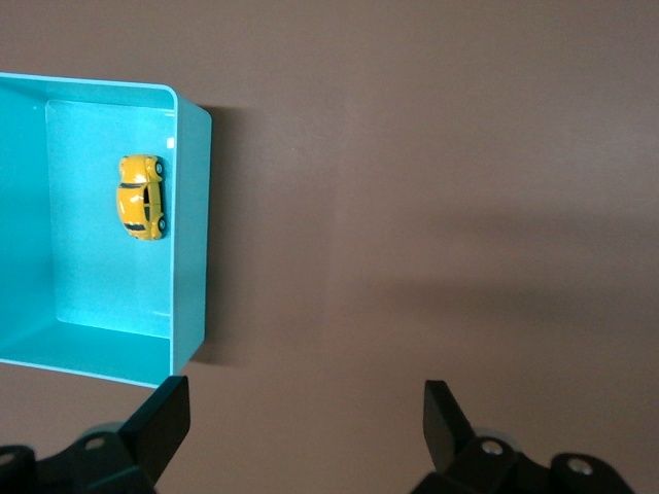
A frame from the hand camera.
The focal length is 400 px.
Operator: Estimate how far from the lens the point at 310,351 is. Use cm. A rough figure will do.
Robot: 52 centimetres
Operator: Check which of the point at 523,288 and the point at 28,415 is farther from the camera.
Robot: The point at 28,415
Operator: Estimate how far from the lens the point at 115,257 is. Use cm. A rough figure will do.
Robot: 53 centimetres
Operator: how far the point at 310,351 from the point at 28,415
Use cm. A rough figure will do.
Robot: 45 centimetres
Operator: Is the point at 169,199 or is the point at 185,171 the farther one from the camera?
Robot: The point at 169,199
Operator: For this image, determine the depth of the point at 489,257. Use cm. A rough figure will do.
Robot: 46 centimetres
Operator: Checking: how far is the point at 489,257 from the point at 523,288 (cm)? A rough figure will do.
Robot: 5 centimetres
